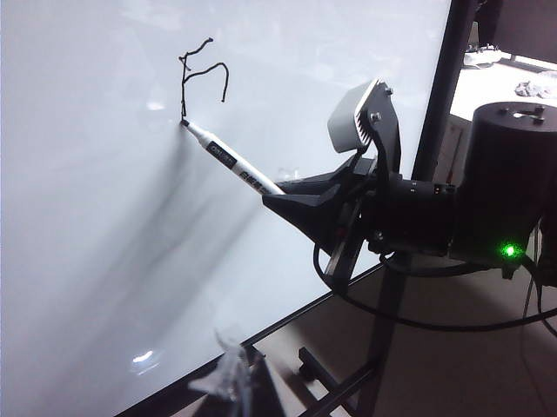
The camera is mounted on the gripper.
Along the viewing direction, how far away is the spot at pixel x=312, y=21? Round it.
=> I'd say 38 cm.
Quick one: depth of the spot at pixel x=256, y=48? Round it.
=> Somewhere near 36 cm.
Along the viewing direction, how far away is the white pen near x=230, y=159? Round it.
=> Roughly 34 cm.
I want to know how far the lines near x=200, y=73 is from the camera. Round it.
=> 34 cm or so.
need distance the lines near x=200, y=73 to the white pen near x=230, y=159
Round it.
=> I'd say 8 cm.
Depth order question: does the spot at pixel x=164, y=341 come after the spot at pixel x=316, y=324 going away from the camera? Answer yes or no.
=> No.
